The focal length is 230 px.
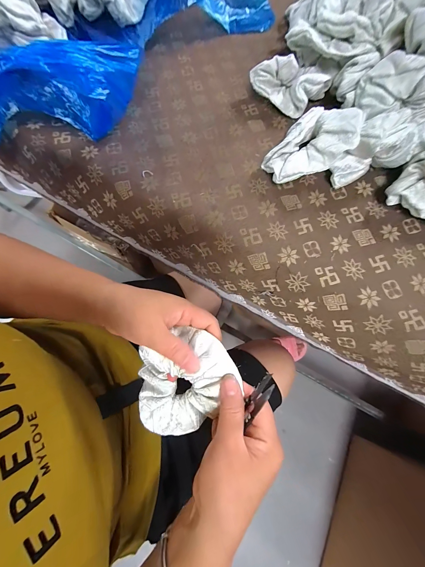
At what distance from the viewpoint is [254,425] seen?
0.647 ft

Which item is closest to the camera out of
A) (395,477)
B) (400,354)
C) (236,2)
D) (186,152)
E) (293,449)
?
(400,354)

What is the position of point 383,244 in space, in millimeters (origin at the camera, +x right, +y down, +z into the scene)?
(198, -45, 268)

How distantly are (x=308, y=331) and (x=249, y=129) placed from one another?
29.1 centimetres

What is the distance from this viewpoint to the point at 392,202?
268mm

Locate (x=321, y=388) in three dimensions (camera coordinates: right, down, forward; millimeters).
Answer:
(416, 403, 884)

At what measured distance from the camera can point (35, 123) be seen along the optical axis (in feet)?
1.023

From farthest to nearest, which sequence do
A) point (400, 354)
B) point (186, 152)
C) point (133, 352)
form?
point (133, 352), point (186, 152), point (400, 354)

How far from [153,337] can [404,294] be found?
0.862 feet

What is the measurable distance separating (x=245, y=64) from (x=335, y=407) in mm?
1036

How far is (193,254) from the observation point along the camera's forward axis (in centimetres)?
30.8

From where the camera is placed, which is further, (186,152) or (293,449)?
(293,449)

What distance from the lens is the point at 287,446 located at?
0.870 m

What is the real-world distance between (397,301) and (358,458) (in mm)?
844

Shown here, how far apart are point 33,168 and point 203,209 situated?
27.2 centimetres

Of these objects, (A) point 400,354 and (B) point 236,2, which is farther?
(B) point 236,2

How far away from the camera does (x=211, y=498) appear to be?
17.3cm

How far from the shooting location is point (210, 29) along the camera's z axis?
39.8cm

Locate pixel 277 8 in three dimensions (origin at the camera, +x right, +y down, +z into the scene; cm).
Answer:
(11.7, -49.5, 41.7)

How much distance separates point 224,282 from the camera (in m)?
0.325

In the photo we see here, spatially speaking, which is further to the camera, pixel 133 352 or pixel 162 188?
pixel 133 352

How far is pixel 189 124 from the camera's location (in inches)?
12.71

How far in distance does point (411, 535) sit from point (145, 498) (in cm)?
72.4
